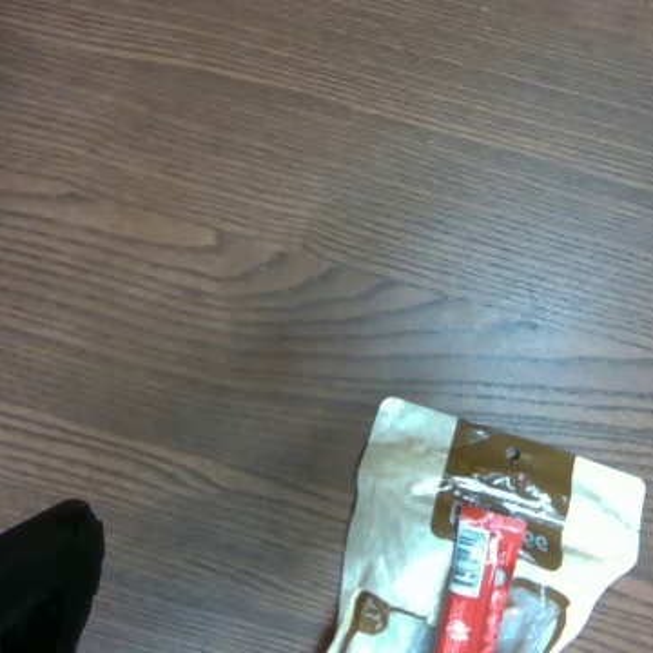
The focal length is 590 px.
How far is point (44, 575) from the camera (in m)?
0.08
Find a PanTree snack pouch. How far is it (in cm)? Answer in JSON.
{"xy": [443, 463], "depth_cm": 32.7}
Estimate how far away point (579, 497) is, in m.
0.32
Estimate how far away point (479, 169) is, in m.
0.34
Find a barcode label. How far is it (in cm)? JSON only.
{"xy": [470, 536], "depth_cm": 31.0}
